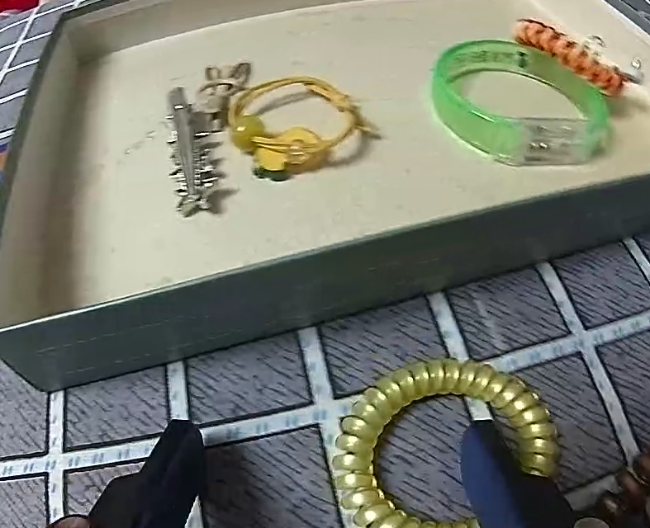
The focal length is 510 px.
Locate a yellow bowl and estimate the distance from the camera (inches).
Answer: no yellow bowl in view
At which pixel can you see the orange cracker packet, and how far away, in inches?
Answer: not found
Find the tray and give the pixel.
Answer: column 406, row 253
